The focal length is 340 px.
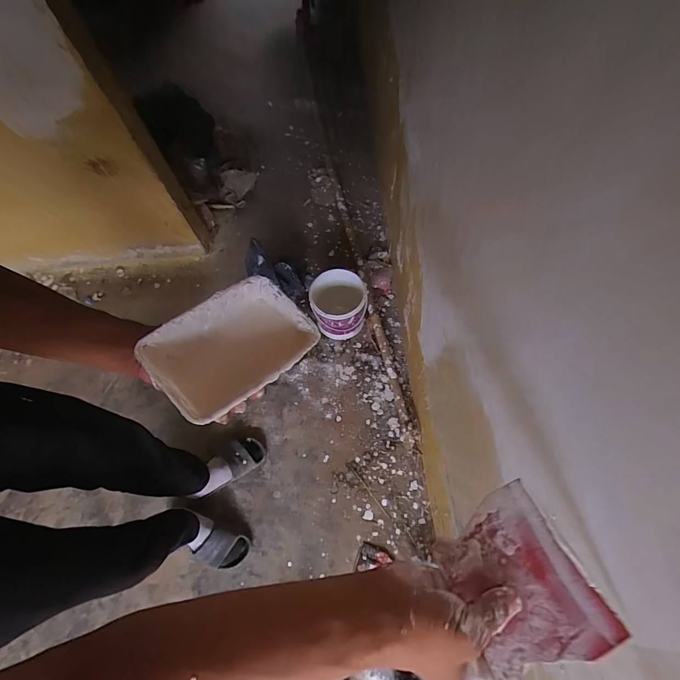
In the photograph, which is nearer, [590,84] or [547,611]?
[547,611]

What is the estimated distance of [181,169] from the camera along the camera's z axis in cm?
132.2

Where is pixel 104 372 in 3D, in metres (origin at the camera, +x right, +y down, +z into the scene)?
(-0.814, 0.111, 1.175)

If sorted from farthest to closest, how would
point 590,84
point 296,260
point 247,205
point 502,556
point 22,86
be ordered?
1. point 247,205
2. point 296,260
3. point 22,86
4. point 590,84
5. point 502,556

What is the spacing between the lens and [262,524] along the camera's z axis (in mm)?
995

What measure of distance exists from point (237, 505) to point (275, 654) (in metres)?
0.855

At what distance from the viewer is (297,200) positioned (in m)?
1.399

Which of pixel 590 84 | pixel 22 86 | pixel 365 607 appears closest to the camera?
pixel 365 607

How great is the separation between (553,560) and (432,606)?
11.8cm

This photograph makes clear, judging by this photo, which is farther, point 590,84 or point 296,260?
point 296,260

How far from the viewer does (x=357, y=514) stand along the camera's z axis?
98.9 cm

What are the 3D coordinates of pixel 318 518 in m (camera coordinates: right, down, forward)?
(-0.063, 0.522, 0.994)

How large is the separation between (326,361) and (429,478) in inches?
19.30

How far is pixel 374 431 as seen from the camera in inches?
42.43

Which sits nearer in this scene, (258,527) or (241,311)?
(241,311)

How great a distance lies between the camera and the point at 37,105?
2.677 feet

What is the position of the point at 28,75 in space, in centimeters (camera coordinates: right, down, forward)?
(-69.4, -59.0, 75.8)

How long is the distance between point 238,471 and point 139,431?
405 mm

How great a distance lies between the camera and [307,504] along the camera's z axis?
1.008 m

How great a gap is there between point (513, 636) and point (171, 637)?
10.38 inches

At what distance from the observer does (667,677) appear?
235 mm

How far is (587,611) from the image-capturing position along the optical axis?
26.9cm

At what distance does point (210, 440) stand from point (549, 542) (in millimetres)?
1032
